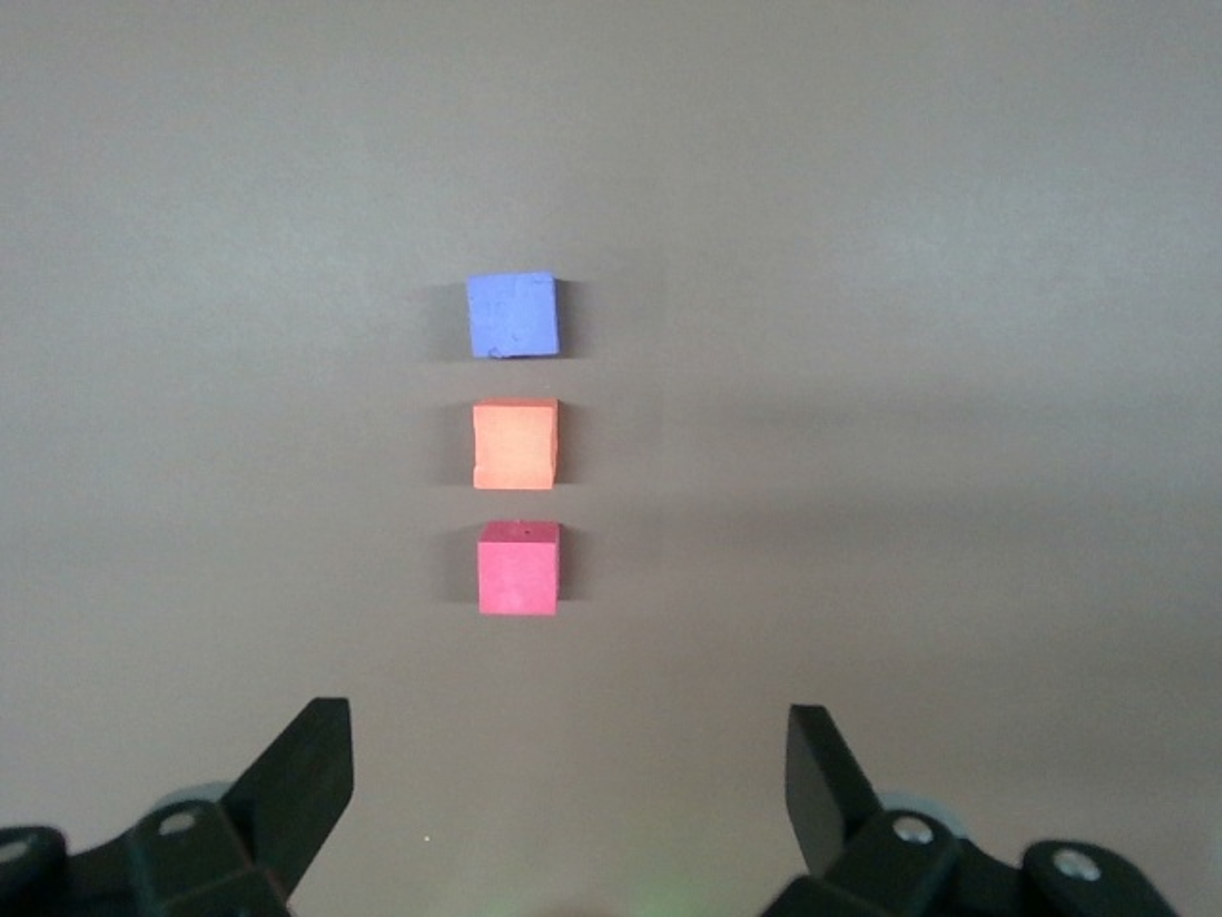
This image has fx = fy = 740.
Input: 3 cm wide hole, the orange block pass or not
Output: no
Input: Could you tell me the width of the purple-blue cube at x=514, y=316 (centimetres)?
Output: 6.5 cm
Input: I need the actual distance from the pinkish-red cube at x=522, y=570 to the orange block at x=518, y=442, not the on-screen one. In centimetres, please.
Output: 9.9 cm
